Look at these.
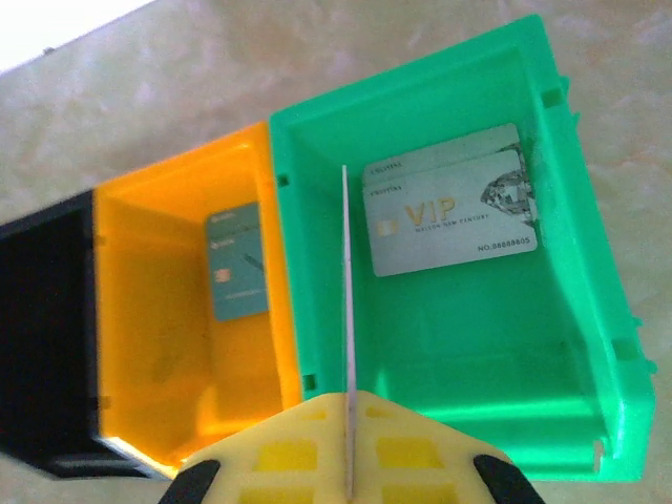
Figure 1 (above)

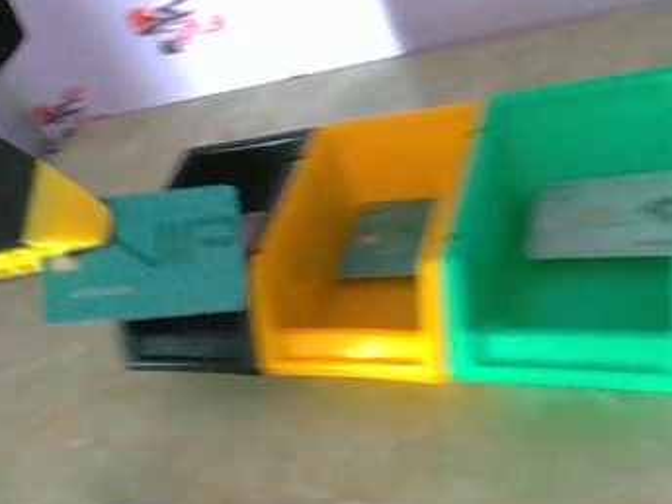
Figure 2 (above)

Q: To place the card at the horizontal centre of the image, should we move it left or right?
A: right
